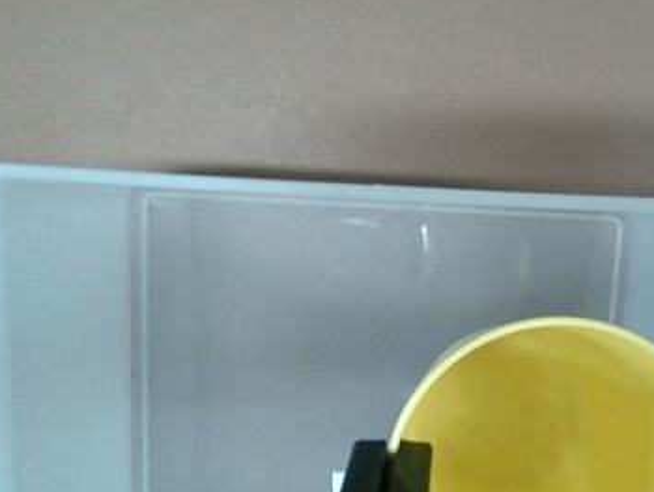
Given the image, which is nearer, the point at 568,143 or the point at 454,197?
the point at 454,197

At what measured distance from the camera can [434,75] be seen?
306 millimetres

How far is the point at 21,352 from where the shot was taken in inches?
10.20

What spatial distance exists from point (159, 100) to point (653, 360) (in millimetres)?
236

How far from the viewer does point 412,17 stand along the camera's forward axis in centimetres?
30.4

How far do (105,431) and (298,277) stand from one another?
0.377 ft

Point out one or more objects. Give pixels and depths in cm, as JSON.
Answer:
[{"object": "bin", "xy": [58, 343], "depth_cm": 34.6}, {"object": "cup", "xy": [580, 455], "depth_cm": 22.4}]

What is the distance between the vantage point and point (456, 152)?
309 millimetres

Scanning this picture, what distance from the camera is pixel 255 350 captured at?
335 mm

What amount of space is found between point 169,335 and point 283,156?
9.6cm

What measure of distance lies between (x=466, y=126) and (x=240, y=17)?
10.7 cm

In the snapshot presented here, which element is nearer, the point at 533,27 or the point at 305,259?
the point at 533,27

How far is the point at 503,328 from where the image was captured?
0.16 meters

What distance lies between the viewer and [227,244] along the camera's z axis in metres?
0.33

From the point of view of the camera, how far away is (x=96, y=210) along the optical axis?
0.33 metres

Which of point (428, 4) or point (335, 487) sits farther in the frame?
point (335, 487)

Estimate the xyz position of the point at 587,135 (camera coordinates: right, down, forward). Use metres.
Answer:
(0.112, -0.048, 0.300)

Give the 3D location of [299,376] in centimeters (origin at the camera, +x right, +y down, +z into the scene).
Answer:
(-1.1, 5.9, 33.4)
